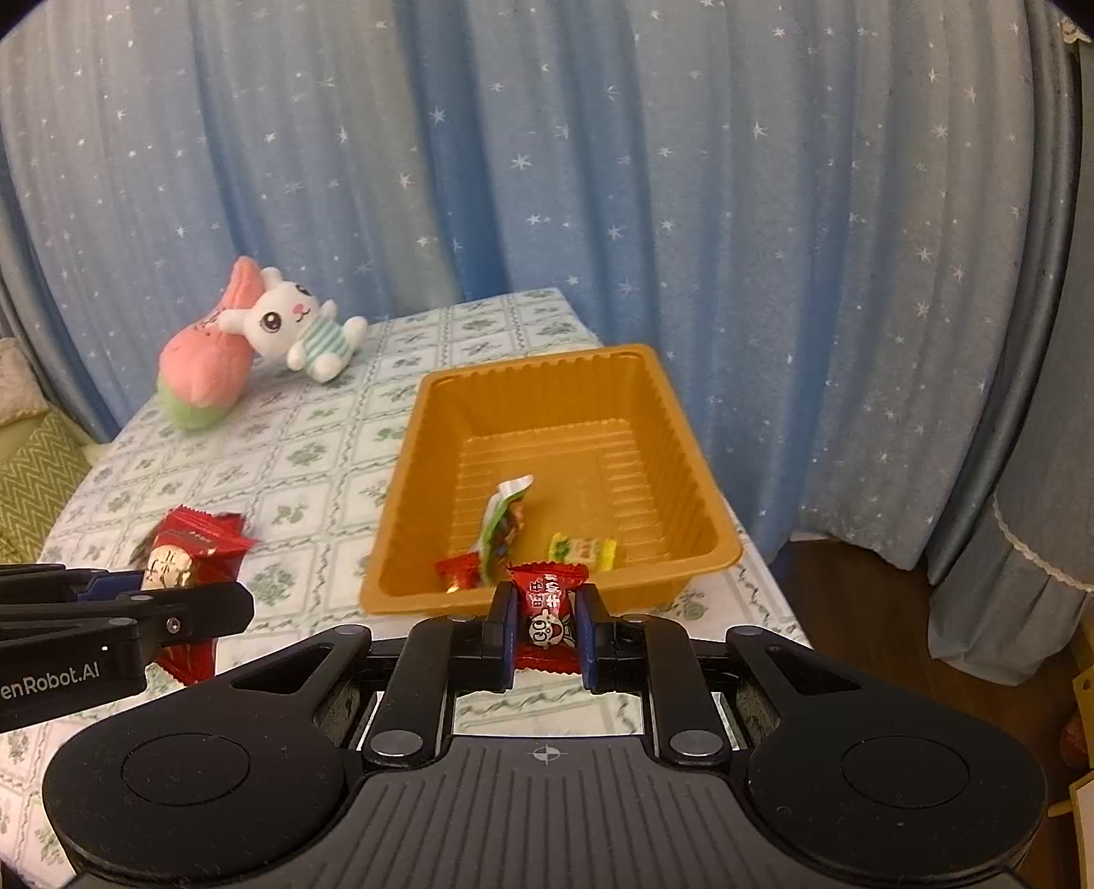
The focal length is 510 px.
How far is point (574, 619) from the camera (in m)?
0.122
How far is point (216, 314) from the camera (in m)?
0.585
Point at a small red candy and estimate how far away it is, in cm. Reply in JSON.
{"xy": [548, 602], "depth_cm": 12.6}
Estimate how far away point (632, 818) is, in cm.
4.5
